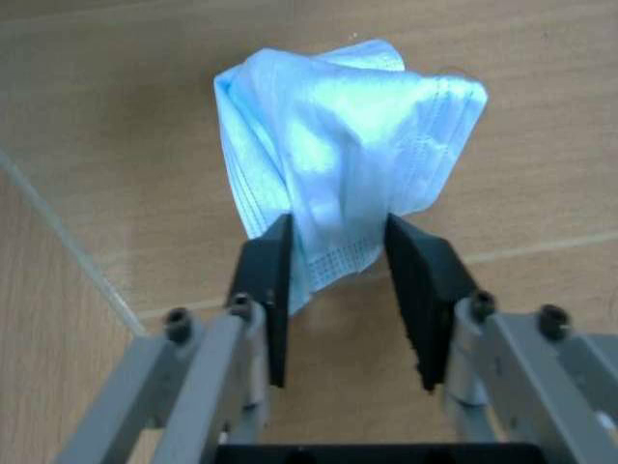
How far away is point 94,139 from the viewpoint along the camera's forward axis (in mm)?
173

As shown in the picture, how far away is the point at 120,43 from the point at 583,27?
0.280m

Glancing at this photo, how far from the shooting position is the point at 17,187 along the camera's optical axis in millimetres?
167

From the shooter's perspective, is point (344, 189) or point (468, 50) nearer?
point (344, 189)

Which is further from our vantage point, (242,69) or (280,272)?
(242,69)

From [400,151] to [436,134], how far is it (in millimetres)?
18

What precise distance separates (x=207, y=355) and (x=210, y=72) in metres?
0.143

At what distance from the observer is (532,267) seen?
0.155 m

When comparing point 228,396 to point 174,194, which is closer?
point 228,396

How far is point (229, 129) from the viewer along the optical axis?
147mm

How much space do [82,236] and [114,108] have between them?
5.6cm

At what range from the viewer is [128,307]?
6.00 inches

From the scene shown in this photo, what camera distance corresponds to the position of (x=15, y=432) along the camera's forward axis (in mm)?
137

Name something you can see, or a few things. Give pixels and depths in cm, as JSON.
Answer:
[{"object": "crumpled light-blue face mask", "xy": [348, 126], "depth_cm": 12.7}]

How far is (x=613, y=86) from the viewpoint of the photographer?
0.587 ft

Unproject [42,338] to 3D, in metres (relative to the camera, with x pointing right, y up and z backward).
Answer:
(-0.126, -0.037, -0.148)

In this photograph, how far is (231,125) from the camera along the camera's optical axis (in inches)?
5.78

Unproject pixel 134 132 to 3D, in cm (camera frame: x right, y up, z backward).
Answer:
(-9.6, 4.3, -17.4)
